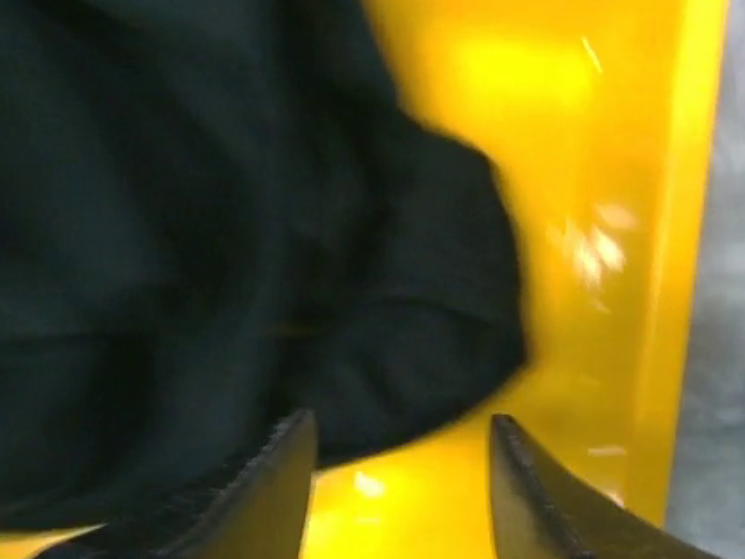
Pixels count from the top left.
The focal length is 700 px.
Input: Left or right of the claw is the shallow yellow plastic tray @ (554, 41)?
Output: Right.
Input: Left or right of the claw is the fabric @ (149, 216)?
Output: Left.
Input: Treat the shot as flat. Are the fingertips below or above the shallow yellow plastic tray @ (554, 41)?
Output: Below.
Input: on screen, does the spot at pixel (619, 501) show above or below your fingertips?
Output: Below.
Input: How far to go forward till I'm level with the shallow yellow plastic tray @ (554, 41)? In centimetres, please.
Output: Roughly 13.6 centimetres.
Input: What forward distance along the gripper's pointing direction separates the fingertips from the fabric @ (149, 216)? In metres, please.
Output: Roughly 0.046 metres.
